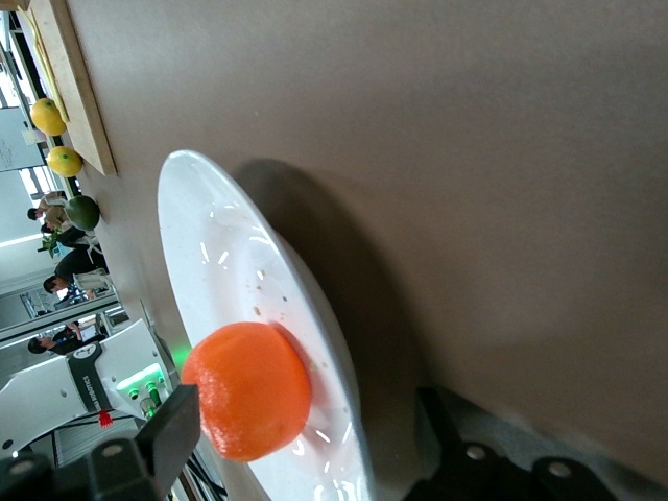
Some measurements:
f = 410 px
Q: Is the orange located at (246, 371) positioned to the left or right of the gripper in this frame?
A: Going by the photo, left.
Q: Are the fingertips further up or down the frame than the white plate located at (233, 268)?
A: In the frame, the fingertips appear further down.
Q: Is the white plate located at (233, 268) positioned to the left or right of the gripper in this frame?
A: Going by the photo, left.
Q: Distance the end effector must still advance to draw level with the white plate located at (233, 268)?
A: That'd be 91 mm.
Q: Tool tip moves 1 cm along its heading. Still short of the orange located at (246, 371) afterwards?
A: yes
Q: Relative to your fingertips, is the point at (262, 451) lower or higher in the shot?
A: The point at (262, 451) is lower in the shot.
